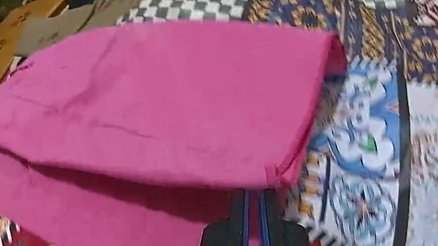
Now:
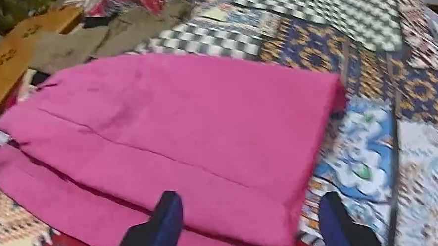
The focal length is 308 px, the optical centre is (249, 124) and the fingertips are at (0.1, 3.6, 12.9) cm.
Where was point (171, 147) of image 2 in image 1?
[144, 123]
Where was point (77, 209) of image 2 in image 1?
[40, 200]
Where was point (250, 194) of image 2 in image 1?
[232, 168]
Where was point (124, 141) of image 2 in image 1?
[93, 120]
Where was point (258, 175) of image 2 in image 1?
[241, 146]
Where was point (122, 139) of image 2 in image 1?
[90, 118]
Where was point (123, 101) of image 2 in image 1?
[93, 76]
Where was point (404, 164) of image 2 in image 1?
[415, 133]
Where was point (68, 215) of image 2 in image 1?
[29, 208]
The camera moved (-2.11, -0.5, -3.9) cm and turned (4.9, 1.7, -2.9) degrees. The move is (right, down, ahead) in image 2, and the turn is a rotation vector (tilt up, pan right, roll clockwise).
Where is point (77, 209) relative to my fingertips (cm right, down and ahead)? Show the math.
Same point in image 1: (40, 200)
Lens distortion: too large to triangulate
Estimated depth ~ 18.9 cm
Right of the camera ~ -12.3 cm
Down from the camera ~ 6.1 cm
From the fingertips = (right, down, depth) - fingertips = (-12.3, 6.1, 18.9) - (0.1, 3.6, 12.9) = (-12.4, 2.5, 6.0) cm
Between the fingers? no
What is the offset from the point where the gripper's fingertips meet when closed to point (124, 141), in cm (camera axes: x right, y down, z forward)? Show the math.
Same point in image 1: (93, 120)
Lens distortion: too large to triangulate
Estimated depth ~ 23.7 cm
Right of the camera ~ -10.2 cm
Down from the camera ~ 1.4 cm
From the fingertips = (right, down, depth) - fingertips = (-10.2, 1.4, 23.7) - (0.1, 3.6, 12.9) = (-10.3, -2.2, 10.8) cm
Between the fingers? no
